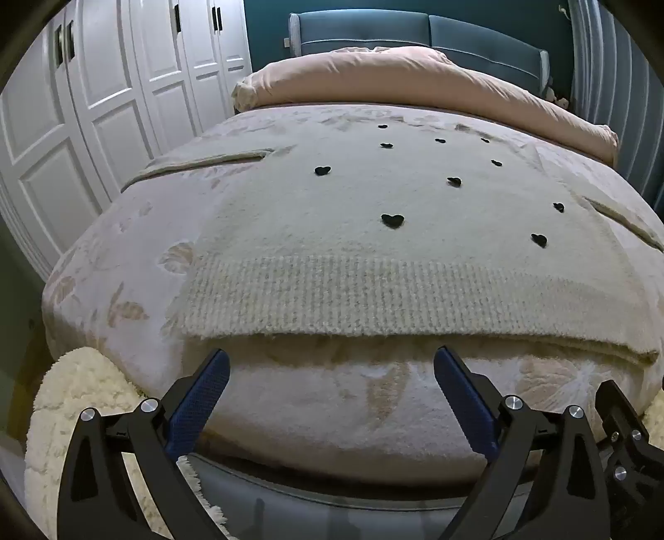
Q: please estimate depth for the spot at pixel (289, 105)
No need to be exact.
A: 0.73 m.
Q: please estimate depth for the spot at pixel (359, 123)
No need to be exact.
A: 0.47 m.
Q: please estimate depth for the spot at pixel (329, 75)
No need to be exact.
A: 0.67 m.
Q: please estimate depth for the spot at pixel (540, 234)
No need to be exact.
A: 0.20 m.
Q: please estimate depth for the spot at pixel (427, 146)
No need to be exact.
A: 0.36 m.
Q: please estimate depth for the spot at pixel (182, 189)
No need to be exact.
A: 0.32 m.
